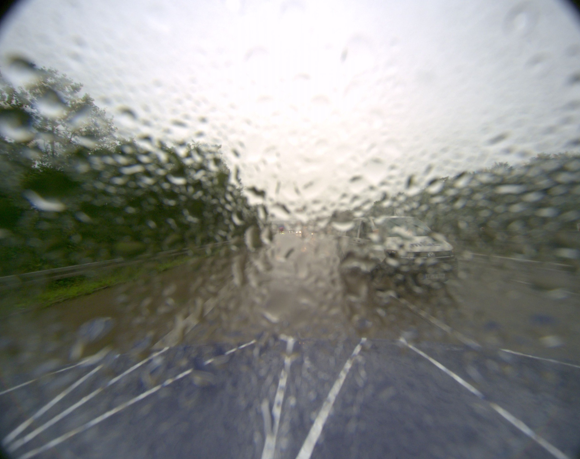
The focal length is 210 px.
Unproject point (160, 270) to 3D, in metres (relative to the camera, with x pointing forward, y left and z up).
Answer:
(9.45, 5.76, -1.84)

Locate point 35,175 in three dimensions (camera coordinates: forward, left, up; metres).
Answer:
(8.81, 10.41, 2.18)

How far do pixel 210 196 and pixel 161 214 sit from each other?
33.2ft

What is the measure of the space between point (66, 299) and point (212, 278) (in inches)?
145

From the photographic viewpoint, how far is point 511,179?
34.0 meters

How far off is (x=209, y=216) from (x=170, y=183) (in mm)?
8588

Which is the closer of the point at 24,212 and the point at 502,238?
the point at 24,212

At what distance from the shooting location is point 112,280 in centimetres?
740

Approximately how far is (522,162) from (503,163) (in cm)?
446

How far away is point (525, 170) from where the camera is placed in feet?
108

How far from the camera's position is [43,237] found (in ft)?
25.9

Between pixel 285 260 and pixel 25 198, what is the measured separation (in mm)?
10276

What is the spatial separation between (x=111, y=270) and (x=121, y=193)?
10433 mm

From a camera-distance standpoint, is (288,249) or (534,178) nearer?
(288,249)

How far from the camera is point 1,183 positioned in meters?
7.58

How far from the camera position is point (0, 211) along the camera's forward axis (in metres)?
7.06

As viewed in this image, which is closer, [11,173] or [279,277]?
[279,277]

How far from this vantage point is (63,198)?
8.71 m

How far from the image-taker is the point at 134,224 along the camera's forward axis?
1281 centimetres

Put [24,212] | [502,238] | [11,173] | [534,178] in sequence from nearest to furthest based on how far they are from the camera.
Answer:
[24,212]
[11,173]
[502,238]
[534,178]

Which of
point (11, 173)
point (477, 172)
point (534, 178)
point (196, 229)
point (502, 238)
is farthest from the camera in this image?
point (477, 172)

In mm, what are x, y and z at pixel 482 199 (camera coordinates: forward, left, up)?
(40013, -36990, 5800)

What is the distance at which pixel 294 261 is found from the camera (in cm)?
1092
